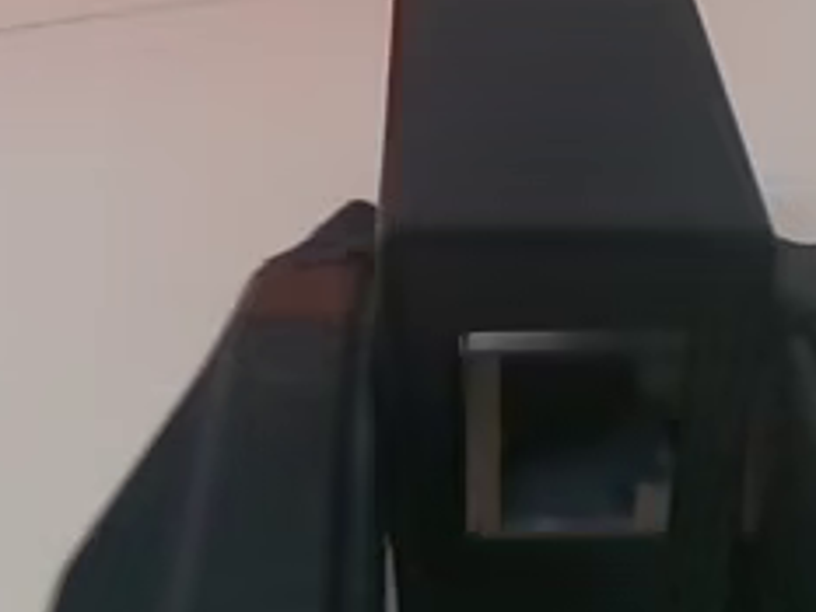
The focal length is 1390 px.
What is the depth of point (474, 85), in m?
0.081
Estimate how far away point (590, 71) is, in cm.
8.3
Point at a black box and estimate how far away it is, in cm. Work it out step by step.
Location: (565, 319)
Edges: (375, 380), (771, 390)
Size in pixels = √((771 - 375)² + (390 - 380)²) = 396 px
True size ≈ 2.1 cm
Distance from the camera = focal length × true size / size in pixels = 1390 × 2.1 / 396 = 7.4 cm
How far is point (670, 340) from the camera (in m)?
0.072
